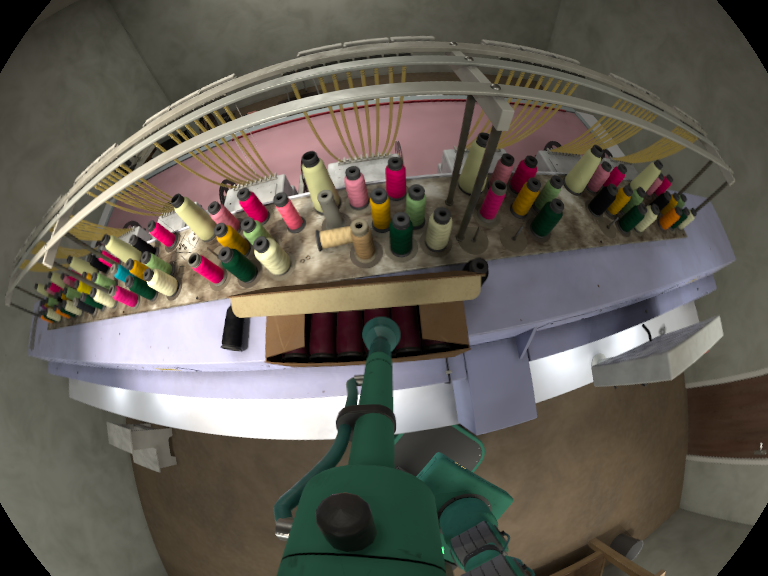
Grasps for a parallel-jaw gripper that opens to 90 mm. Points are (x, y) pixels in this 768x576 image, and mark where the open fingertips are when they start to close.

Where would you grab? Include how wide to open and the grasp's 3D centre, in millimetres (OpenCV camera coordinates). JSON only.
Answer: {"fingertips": [[269, 210], [302, 203]], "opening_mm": 78, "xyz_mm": [-211, -174, 525]}

